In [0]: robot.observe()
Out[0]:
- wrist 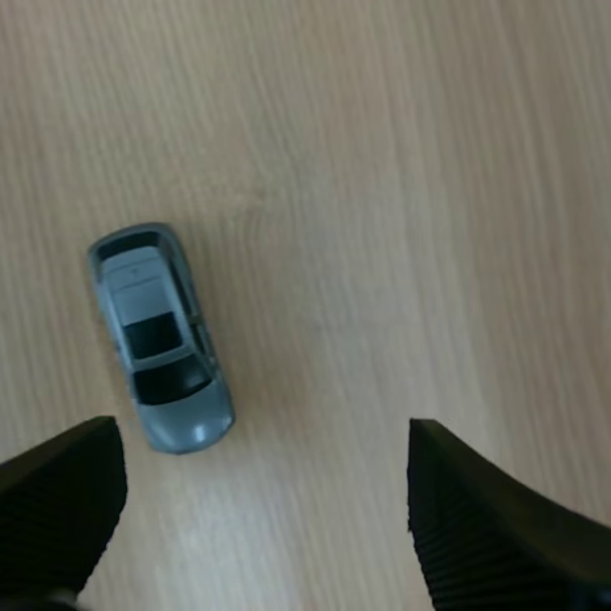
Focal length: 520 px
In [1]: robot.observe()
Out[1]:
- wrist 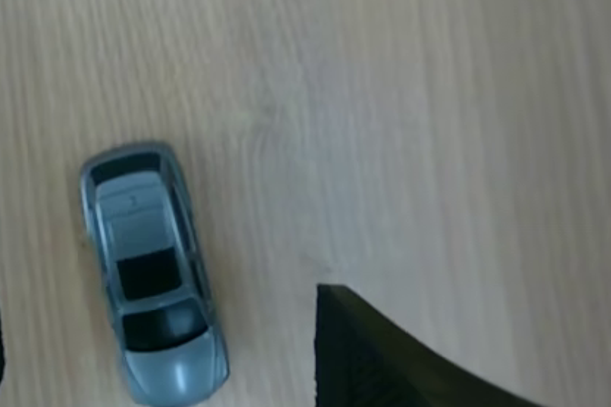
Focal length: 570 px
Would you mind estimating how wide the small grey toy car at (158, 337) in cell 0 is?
I'd say 2.4 centimeters.

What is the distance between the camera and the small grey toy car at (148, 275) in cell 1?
That's 13.4 centimeters.

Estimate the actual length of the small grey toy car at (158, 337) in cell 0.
Roughly 6.7 centimeters.

